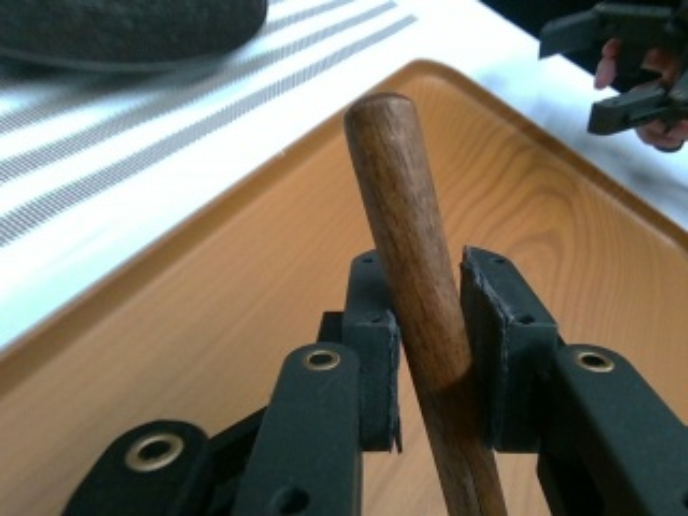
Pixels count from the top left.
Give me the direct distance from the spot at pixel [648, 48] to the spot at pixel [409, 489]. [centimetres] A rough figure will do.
34 centimetres
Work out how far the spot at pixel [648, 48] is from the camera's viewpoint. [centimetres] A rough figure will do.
31 centimetres
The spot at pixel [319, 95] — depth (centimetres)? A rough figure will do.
30 centimetres
